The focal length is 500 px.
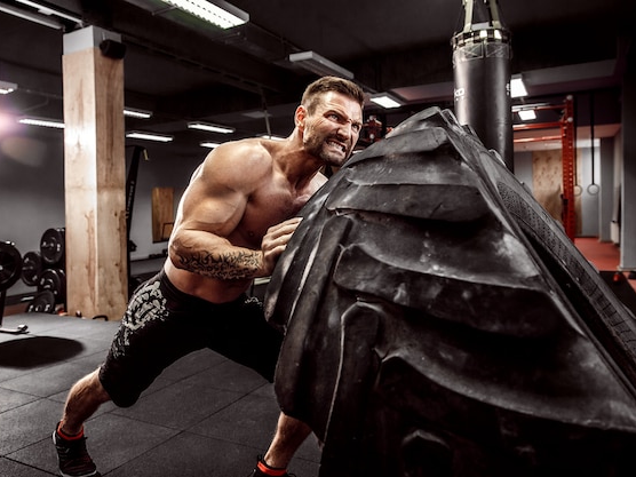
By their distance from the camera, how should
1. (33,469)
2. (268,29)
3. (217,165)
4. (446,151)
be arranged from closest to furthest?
(446,151), (217,165), (33,469), (268,29)

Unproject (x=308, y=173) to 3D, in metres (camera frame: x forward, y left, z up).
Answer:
(1.49, 0.03, 0.20)

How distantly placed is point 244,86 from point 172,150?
607 cm

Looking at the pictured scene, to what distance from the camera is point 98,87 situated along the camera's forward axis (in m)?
4.47

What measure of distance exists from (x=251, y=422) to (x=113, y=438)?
0.59 metres

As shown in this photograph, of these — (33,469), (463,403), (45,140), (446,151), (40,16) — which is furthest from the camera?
(45,140)

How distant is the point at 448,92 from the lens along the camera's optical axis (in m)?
7.91

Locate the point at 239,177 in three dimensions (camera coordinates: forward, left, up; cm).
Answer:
(142, 22, 17)

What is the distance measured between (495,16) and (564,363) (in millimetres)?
1939

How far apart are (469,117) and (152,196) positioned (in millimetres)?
11504

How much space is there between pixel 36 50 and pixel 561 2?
628cm

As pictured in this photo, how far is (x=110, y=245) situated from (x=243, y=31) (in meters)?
2.54

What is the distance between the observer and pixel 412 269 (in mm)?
451

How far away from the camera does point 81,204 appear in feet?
15.0

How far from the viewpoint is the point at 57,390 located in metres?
2.79

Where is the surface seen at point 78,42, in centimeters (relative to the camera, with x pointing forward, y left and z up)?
(459, 221, 180)

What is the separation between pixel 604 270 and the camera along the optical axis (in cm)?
758

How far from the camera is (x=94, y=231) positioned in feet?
14.8

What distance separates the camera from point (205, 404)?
2.55 metres

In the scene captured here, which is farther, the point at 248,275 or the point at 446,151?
the point at 248,275

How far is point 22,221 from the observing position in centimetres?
912

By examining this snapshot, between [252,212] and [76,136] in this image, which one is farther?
[76,136]

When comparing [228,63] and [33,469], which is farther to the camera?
[228,63]
